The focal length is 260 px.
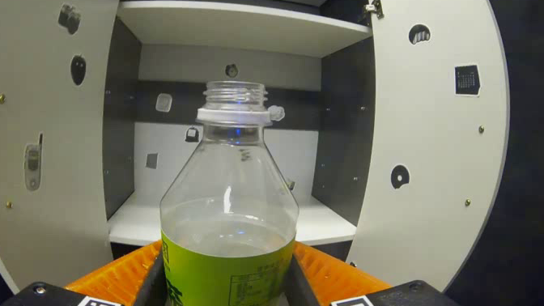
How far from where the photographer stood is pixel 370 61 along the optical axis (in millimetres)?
445

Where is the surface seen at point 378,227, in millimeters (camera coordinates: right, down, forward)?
(184, 145, 398)

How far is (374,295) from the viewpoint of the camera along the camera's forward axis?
78mm

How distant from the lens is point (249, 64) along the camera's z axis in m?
0.604

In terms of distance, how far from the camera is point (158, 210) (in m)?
0.511

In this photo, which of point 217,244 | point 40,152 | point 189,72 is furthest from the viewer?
point 189,72

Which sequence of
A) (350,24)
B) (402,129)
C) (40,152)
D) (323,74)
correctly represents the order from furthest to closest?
(323,74), (350,24), (402,129), (40,152)

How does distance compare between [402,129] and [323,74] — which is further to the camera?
[323,74]

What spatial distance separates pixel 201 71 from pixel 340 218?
50.2 centimetres

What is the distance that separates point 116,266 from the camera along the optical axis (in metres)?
0.098

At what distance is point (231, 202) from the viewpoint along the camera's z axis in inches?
4.00

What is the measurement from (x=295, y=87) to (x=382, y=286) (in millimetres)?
608

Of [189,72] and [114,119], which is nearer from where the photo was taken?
[114,119]

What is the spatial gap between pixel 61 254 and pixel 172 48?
1.820ft

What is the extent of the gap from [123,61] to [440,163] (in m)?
0.566

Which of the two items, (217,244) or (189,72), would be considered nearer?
(217,244)

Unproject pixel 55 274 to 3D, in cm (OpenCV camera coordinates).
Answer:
(-21.7, 16.0, 17.4)

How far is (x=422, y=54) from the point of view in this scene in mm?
307

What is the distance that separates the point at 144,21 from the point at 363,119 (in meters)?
0.468

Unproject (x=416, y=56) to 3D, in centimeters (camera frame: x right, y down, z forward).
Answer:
(22.4, -15.2, 31.8)

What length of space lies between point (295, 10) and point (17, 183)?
732 mm

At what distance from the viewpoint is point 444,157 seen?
0.282 metres

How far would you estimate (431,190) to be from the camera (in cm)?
30.0
